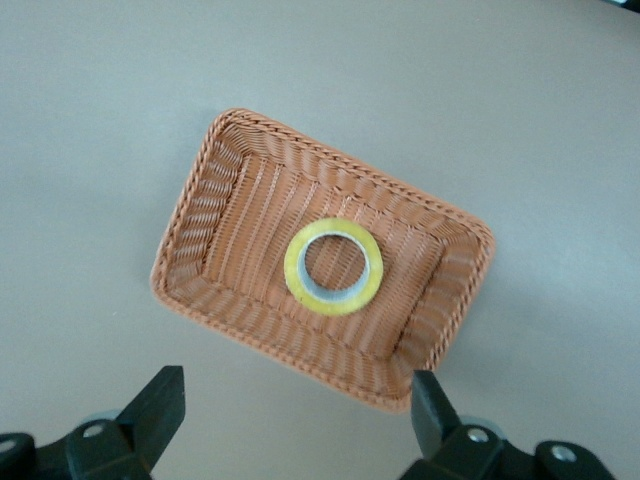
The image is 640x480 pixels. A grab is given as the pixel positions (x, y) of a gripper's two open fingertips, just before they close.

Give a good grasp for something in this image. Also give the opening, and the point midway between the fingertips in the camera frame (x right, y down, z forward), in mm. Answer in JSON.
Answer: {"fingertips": [[279, 256], [313, 261]], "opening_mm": 42, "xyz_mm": [-33, 18, 473]}

